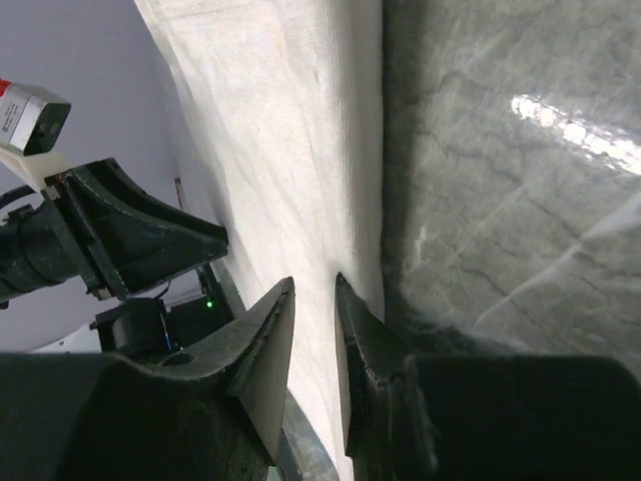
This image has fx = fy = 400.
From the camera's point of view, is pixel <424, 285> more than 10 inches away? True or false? false
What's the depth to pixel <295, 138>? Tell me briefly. Around 5.8 inches.
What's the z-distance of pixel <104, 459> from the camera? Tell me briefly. About 1.4 inches.
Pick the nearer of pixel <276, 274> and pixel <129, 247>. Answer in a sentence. I'd say pixel <276, 274>.
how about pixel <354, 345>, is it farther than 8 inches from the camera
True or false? false
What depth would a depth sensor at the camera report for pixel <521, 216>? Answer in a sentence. Pixel <521, 216> sits about 2.9 inches away.
